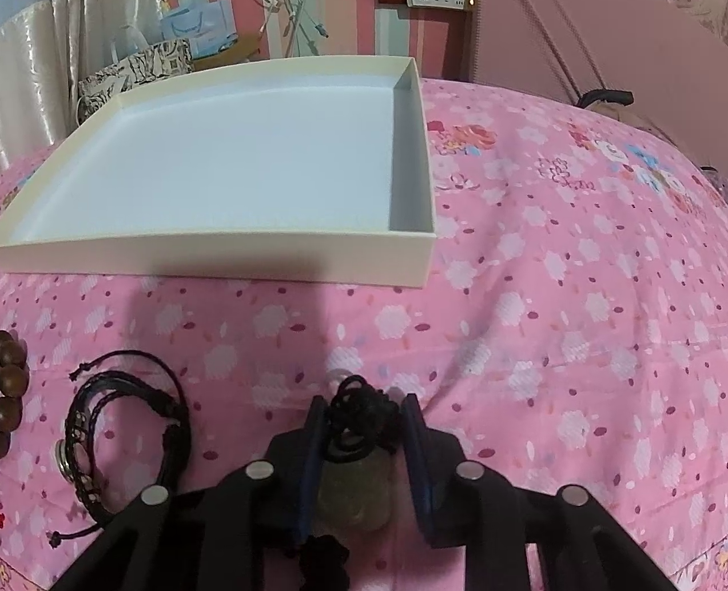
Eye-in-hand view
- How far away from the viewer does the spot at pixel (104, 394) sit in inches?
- about 4.9 inches
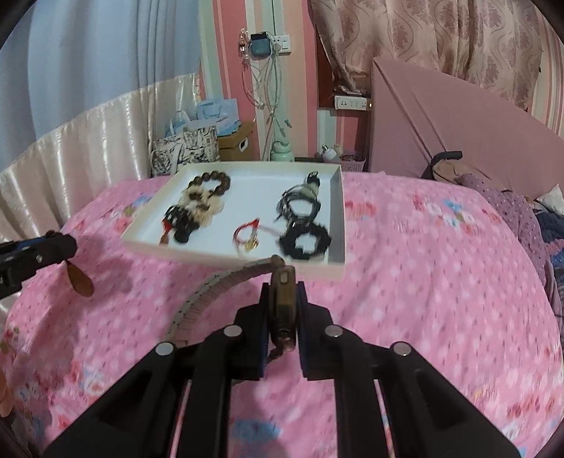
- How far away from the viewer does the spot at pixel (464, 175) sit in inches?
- about 27.1 inches
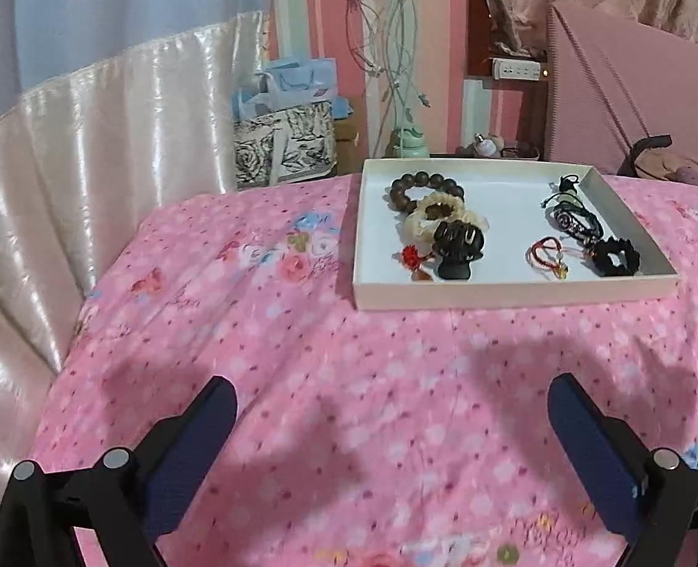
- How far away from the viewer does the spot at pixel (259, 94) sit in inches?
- about 37.4 inches
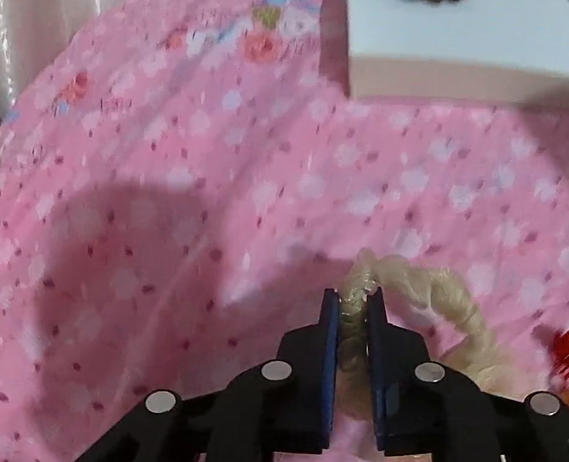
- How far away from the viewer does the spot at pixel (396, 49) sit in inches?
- about 9.4 inches
